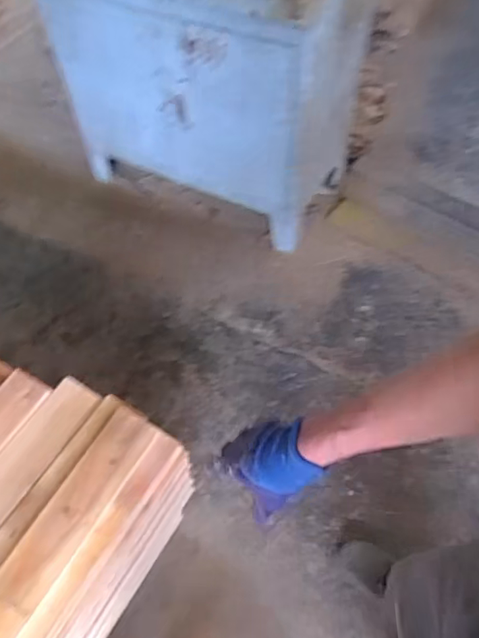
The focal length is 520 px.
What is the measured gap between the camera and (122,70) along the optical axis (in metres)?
1.495

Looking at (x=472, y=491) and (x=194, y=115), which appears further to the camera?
(x=194, y=115)

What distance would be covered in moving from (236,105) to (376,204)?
767 mm

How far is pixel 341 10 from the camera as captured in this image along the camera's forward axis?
1.193 m

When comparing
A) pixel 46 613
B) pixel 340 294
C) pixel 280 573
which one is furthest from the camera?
pixel 340 294

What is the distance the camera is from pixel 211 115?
1.428 metres

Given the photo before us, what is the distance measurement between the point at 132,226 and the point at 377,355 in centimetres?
92.5

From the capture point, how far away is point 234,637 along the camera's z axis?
113.5 cm

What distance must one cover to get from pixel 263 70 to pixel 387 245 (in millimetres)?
803

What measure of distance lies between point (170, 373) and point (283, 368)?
1.099 feet

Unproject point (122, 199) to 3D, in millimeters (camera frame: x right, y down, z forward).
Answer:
(-468, -472, 2057)

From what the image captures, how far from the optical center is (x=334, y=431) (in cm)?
52.1

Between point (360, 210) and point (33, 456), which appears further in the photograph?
point (360, 210)

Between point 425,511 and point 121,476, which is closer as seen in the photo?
point 121,476

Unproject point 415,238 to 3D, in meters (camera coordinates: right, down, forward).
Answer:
(0.584, -0.268, 1.777)

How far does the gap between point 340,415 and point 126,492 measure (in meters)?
0.396

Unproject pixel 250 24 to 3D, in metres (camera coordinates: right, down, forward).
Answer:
(0.020, -0.636, 1.142)

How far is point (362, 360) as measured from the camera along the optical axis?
1.501m

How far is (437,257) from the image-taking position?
1714 millimetres

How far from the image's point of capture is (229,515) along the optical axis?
1294mm

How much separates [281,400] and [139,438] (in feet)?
2.286

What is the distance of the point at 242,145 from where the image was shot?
4.702 feet

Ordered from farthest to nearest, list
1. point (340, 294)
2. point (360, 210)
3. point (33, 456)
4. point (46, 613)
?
point (360, 210)
point (340, 294)
point (33, 456)
point (46, 613)
